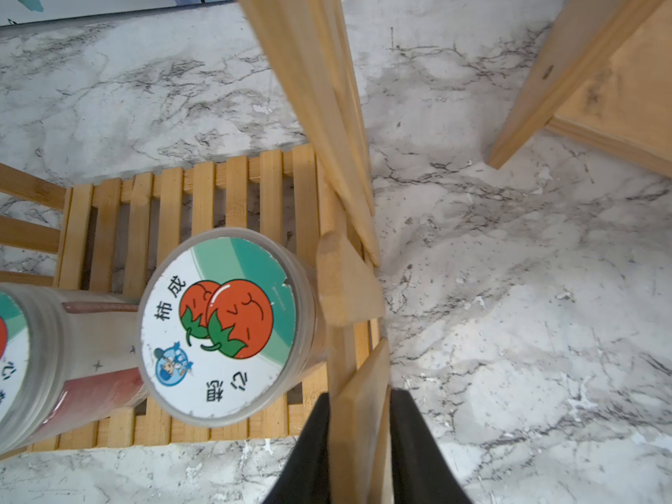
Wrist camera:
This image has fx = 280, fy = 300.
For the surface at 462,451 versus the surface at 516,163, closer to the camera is the surface at 462,451.
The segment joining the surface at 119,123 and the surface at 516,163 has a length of 40 cm.
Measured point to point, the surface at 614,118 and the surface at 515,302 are 12 cm apart.
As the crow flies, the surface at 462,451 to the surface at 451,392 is 4 cm.
